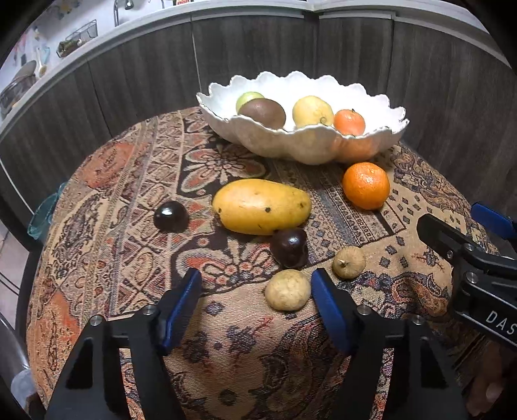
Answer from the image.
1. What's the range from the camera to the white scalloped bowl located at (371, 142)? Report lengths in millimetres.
142 mm
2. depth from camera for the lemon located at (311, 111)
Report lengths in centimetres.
20.3 cm
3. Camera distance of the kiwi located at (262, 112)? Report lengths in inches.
8.1 in
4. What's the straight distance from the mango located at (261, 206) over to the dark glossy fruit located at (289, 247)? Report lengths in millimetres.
31 mm
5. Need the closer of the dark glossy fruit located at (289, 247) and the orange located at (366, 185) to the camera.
the dark glossy fruit
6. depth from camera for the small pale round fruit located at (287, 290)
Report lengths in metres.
0.102 m
